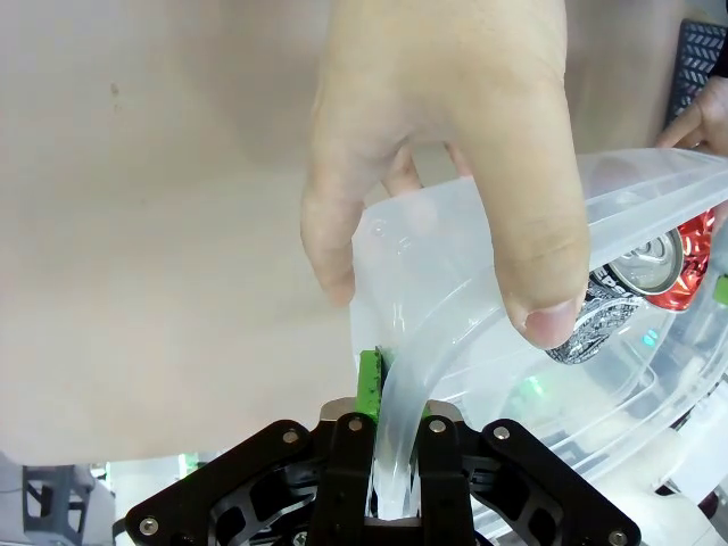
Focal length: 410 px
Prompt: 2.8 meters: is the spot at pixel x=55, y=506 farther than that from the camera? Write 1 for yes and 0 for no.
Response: 0

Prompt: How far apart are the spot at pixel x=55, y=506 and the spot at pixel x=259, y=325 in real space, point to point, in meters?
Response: Somewhere around 1.953 meters.

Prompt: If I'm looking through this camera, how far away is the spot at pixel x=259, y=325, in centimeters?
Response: It's roughly 40.2 centimeters from the lens.

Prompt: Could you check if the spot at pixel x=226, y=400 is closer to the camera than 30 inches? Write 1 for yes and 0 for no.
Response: 1

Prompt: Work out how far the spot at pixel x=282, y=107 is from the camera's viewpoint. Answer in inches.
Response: 11.8 inches or so.

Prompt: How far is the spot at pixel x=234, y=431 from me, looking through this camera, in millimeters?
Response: Around 470 millimeters.

